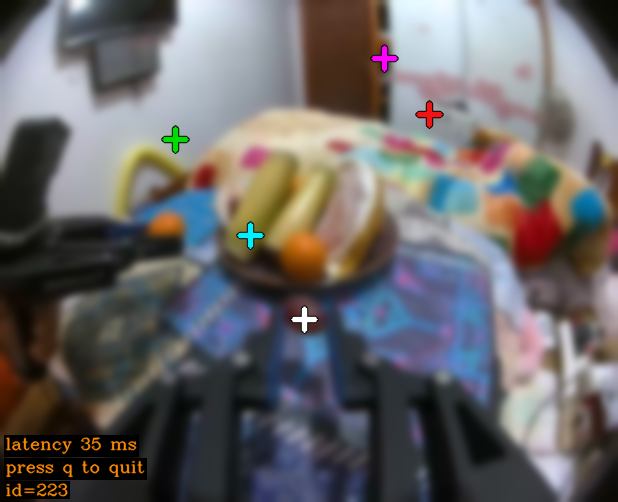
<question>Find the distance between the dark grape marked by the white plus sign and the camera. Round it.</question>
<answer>Maybe 11 cm.</answer>
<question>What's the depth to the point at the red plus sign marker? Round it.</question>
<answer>I'd say 123 cm.</answer>
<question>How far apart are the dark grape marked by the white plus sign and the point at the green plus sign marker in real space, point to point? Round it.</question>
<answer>I'd say 154 cm.</answer>
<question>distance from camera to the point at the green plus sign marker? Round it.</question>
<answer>It's about 120 cm away.</answer>
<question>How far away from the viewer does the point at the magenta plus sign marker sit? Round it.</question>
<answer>Its depth is about 134 cm.</answer>
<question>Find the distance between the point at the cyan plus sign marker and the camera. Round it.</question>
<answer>Its depth is about 20 cm.</answer>
